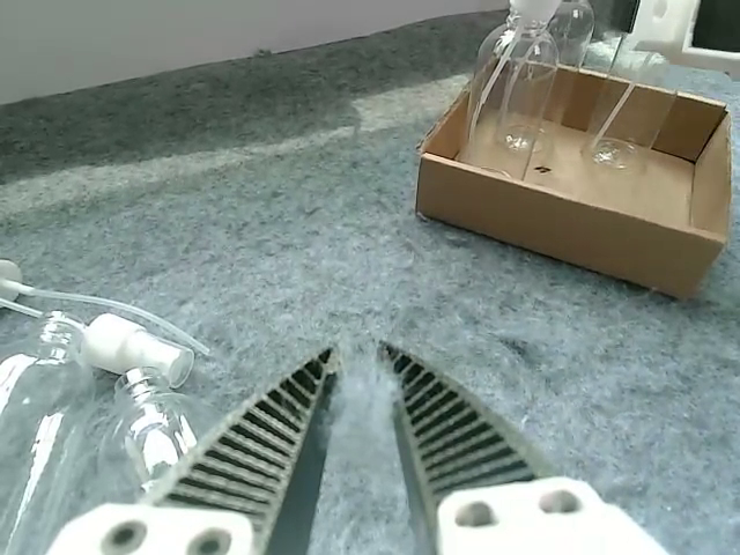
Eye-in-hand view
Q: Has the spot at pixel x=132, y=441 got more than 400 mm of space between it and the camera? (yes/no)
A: No.
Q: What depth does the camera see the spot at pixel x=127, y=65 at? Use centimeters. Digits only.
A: 40.1
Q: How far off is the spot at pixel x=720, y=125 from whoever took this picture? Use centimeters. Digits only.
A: 32.6
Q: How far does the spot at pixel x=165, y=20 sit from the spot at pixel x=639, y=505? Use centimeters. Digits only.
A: 42.5
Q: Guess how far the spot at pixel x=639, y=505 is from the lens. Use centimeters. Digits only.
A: 19.6
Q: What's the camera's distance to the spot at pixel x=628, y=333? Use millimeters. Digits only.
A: 253
